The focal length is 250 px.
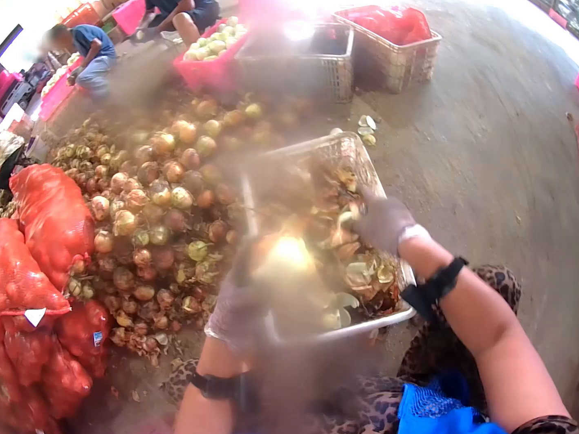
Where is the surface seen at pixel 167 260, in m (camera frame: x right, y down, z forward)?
(-0.430, 0.152, 0.807)

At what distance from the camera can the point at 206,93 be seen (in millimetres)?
1115

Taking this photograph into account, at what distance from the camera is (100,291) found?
2.545 ft

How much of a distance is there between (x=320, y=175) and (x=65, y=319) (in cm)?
109.9

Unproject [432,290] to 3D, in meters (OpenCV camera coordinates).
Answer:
(0.201, 0.101, 0.301)

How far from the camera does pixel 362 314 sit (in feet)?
1.99

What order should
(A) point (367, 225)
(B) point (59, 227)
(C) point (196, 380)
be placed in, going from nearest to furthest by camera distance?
(C) point (196, 380), (A) point (367, 225), (B) point (59, 227)

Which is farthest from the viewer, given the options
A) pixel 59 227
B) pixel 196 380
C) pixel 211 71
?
pixel 211 71

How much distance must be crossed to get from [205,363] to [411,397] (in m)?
0.28

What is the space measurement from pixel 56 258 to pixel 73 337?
35.9 centimetres

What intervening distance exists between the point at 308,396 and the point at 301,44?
180.2cm

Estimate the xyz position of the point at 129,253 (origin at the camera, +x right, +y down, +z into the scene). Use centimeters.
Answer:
(-56.4, 12.6, 75.5)

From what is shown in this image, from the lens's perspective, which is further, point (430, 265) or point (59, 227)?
point (59, 227)

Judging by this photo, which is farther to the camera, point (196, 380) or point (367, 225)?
point (367, 225)

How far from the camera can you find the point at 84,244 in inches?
26.67

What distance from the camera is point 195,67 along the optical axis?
42.16 inches

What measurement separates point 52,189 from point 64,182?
7.4 centimetres

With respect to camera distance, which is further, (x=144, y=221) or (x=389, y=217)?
(x=144, y=221)

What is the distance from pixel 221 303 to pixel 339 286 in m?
0.38

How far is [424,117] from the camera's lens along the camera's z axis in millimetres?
988

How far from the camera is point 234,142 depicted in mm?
917

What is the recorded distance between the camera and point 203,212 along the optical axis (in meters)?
0.89

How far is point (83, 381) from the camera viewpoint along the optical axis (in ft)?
1.94
